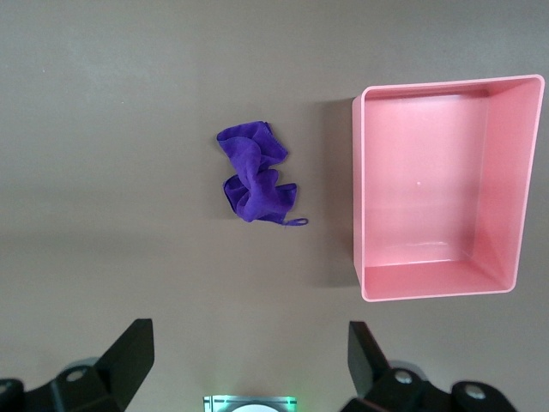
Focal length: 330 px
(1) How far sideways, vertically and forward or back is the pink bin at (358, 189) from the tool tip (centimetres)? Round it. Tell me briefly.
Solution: The move is 14 centimeters to the right, 5 centimeters up and 34 centimeters forward.
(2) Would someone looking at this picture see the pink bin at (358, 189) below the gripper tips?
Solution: No.
